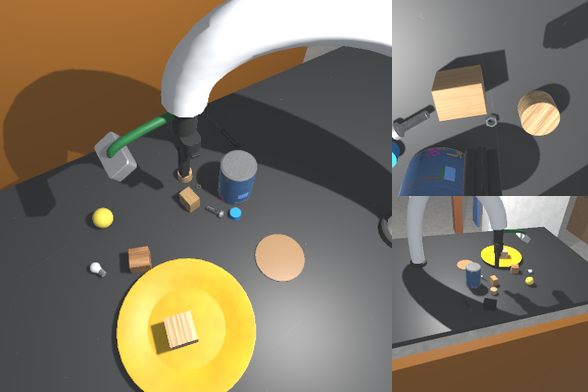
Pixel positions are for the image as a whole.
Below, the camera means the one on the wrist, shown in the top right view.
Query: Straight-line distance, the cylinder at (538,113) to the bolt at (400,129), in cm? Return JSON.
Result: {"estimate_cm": 12.2}
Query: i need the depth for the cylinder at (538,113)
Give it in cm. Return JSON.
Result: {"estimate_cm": 25.5}
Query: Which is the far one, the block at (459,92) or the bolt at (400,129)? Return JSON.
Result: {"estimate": "bolt"}
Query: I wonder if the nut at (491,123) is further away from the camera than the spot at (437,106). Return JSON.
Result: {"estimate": true}
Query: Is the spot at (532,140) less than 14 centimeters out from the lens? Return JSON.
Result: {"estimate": false}
